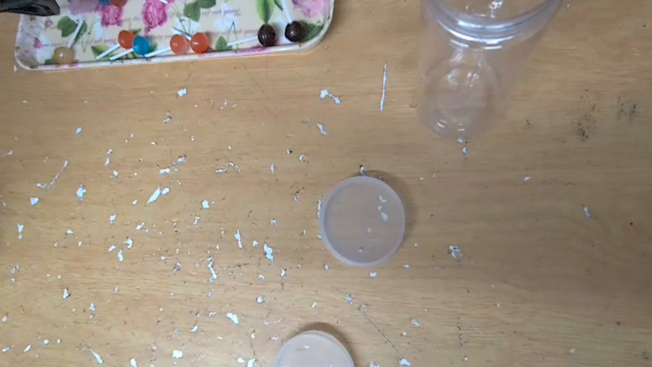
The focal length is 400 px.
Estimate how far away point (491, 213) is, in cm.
24.5
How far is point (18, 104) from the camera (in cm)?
37.9
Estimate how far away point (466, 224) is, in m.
0.249
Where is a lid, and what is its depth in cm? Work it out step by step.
Position in the image: (360, 215)
Edge pixels: (319, 221), (404, 221)
Size in pixels = 404 - 319 = 85 px
True size ≈ 5.5 cm
Depth = focal length · true size / size in pixels = 400 · 5.5 / 85 = 25.9 cm
